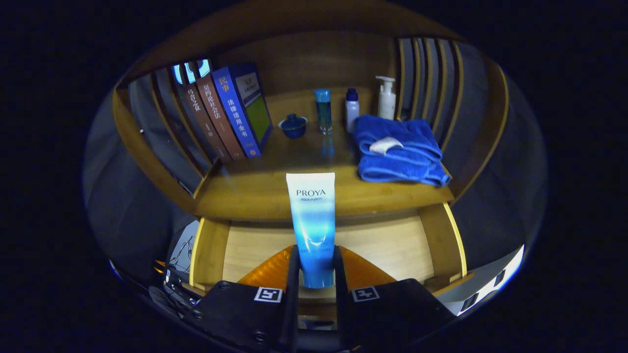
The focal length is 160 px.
which one closer to camera, the folded blue towel at pixel [397, 149] or the teal bottle at pixel [323, 110]?
a. the folded blue towel
b. the teal bottle
a
Compared with point [444, 131], is the pulled-open wooden drawer at pixel [392, 245] closer to the camera?
a. Yes
b. No
b
The small blue lidded cup at pixel [293, 125] and the white-and-blue tube at pixel [312, 220]: which of them is farther from the lens?
a. the small blue lidded cup
b. the white-and-blue tube
a
What's the depth of the small white bottle at pixel [352, 109] in this frame?
a. 0.335 m
b. 0.481 m
a
Less than 0.4 m between the lens and point [222, 83]?
a. Yes
b. No
a
distance from camera to the pump bottle at pixel [386, 97]?
a. 0.306 m
b. 0.489 m
c. 0.782 m
a
From where the camera sits, does point [318, 149] lie nearer than point [329, 185]?
a. Yes
b. No
b
Please report the distance between the lens and point [437, 137].
a. 0.249 m
b. 0.870 m
c. 0.465 m
d. 0.133 m
a
